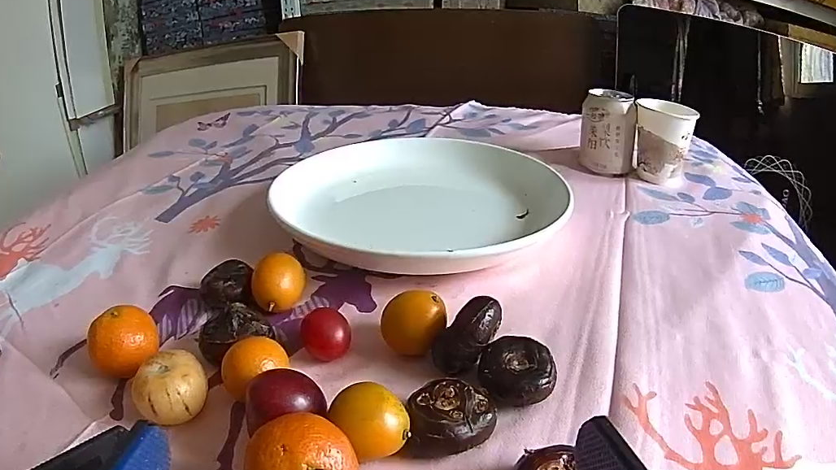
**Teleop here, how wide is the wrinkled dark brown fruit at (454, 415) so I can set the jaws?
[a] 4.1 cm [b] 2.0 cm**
a

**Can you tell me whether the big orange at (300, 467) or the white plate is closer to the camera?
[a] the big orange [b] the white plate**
a

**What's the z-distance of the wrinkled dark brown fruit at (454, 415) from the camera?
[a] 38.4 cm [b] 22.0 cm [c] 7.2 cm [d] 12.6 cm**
b

